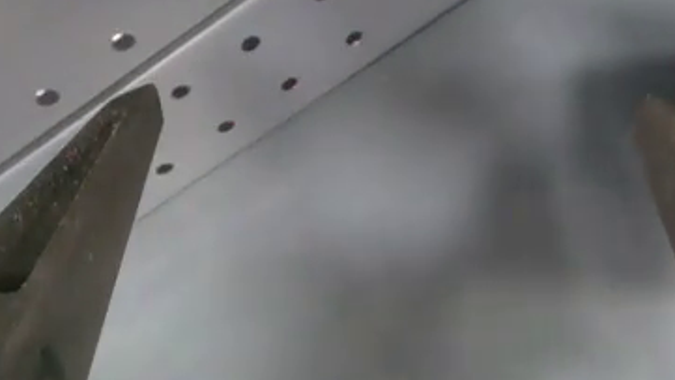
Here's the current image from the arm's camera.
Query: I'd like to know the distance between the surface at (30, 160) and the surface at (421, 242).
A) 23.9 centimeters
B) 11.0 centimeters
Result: B
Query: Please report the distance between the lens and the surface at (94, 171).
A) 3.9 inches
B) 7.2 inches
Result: A
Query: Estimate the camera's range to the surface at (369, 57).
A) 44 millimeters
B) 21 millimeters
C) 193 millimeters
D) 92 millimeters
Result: C
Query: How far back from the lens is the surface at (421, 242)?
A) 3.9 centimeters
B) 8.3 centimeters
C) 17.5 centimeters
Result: C
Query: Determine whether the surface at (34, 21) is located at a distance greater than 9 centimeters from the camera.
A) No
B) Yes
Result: B
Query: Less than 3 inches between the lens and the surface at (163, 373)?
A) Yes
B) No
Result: B
